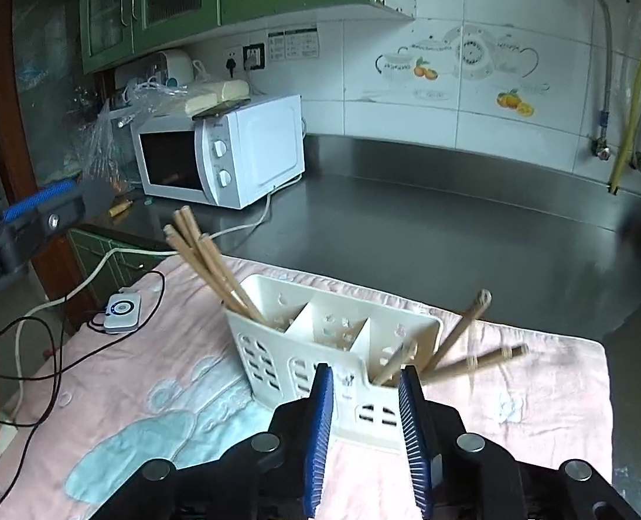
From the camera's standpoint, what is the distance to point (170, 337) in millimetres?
501

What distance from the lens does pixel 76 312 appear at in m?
1.230

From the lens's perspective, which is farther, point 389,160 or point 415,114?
point 389,160

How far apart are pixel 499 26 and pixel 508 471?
0.967 m

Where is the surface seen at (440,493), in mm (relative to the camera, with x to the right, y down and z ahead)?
(25, 52, 65)

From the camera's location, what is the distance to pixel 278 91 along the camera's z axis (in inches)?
41.74

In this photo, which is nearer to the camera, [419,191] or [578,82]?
[578,82]

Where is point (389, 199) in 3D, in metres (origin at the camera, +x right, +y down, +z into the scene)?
(0.175, -0.155, 0.904)

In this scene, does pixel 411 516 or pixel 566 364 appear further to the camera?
pixel 566 364

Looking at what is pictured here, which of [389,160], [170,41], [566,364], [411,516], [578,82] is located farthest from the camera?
[389,160]

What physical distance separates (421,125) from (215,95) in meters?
0.585

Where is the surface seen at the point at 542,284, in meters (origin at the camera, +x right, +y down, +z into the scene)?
(0.402, 0.039, 0.567)

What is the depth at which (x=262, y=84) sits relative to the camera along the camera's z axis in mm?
1073

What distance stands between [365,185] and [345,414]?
30.55 inches

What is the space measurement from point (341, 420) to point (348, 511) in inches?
3.64

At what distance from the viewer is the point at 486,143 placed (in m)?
0.855

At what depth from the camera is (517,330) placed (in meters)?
0.457

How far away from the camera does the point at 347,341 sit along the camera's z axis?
34.9 cm

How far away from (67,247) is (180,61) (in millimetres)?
797

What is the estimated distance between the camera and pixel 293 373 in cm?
31.9

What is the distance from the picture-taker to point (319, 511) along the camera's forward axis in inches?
10.99

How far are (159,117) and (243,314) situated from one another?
0.803 m

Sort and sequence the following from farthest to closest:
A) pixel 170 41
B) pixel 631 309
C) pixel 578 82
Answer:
1. pixel 170 41
2. pixel 578 82
3. pixel 631 309
